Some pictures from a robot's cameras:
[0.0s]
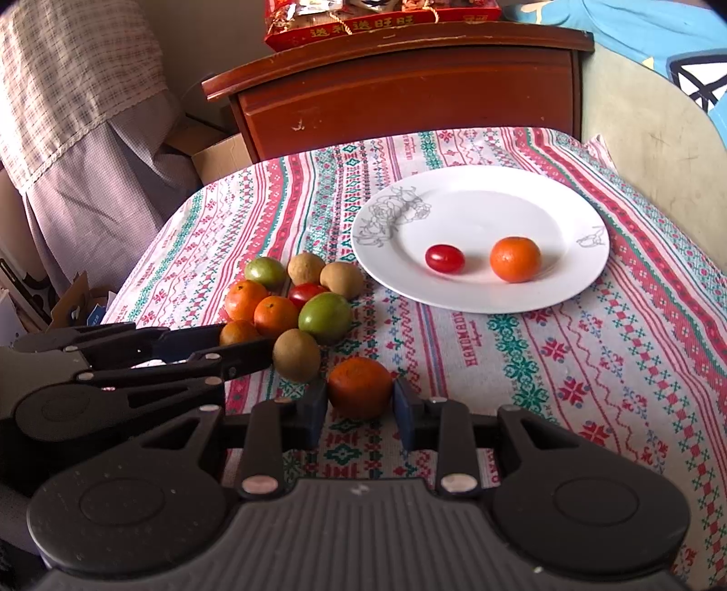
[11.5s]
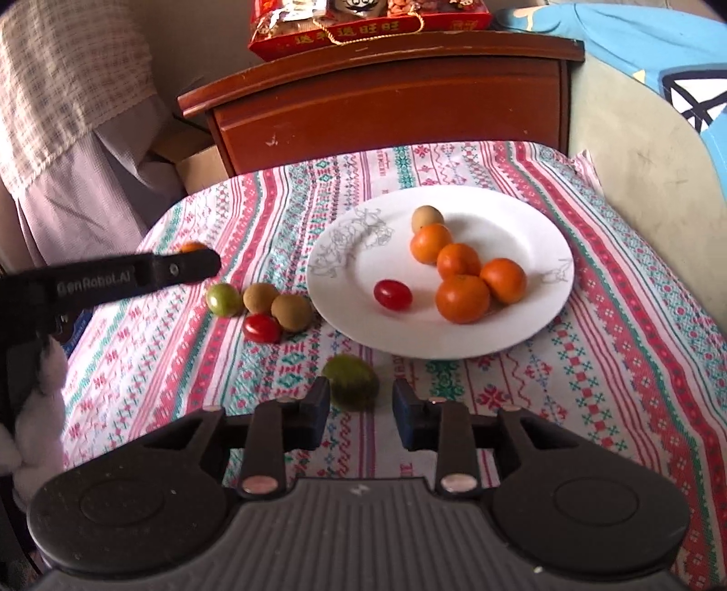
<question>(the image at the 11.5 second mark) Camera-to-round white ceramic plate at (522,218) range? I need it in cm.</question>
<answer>About 26.0 centimeters.</answer>
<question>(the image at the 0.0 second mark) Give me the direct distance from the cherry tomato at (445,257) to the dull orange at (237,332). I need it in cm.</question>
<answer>About 13.8 centimeters.</answer>
